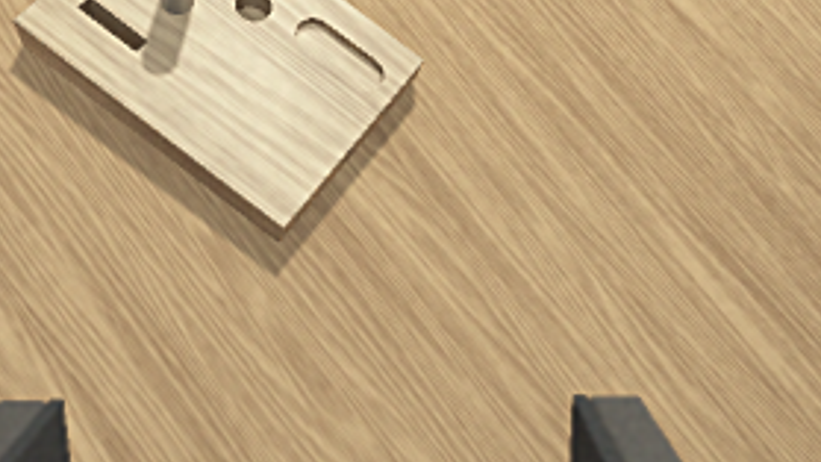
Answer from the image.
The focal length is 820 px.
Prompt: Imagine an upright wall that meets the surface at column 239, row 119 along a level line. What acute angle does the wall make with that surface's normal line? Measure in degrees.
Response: Approximately 0°.

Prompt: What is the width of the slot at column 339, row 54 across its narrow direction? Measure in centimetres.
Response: Approximately 2 centimetres.

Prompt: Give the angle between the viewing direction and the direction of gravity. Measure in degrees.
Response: Approximately 23°.

